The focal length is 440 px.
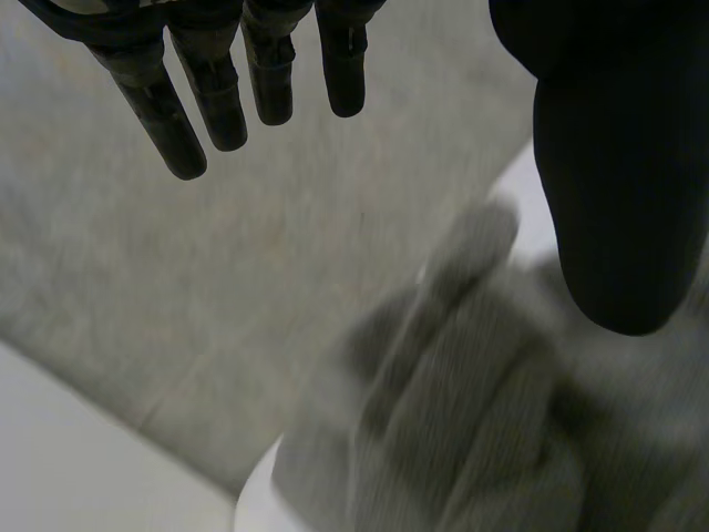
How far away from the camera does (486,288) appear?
0.701ft

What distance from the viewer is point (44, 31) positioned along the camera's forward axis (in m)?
0.443

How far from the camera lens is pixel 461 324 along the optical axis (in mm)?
202

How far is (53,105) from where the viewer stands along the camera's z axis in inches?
17.72

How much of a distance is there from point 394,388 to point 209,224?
35.5 centimetres

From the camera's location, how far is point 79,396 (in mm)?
474

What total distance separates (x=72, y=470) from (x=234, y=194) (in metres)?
0.310

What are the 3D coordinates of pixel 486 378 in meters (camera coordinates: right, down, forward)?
(0.057, 0.047, 0.188)

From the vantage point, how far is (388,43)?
1.698 feet

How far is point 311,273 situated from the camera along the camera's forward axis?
524 mm

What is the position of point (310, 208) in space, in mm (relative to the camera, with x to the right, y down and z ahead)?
(-53, -72, 517)

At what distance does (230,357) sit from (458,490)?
0.386 metres

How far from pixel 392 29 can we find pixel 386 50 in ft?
0.087

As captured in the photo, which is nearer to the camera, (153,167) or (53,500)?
(53,500)

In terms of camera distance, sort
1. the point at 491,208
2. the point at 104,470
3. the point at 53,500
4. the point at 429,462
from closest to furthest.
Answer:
the point at 429,462 < the point at 491,208 < the point at 53,500 < the point at 104,470

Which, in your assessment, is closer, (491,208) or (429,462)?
(429,462)

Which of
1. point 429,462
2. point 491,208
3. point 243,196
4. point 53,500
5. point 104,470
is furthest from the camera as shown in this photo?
point 243,196

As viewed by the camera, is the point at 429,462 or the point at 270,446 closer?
the point at 429,462

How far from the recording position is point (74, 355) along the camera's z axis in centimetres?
47.8

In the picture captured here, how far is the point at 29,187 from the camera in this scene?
0.453 m

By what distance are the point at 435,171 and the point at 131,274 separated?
379 mm

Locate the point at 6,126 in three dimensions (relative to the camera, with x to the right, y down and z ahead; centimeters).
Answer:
(-35.9, -14.7, 44.3)

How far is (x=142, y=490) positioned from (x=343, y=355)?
0.931 feet
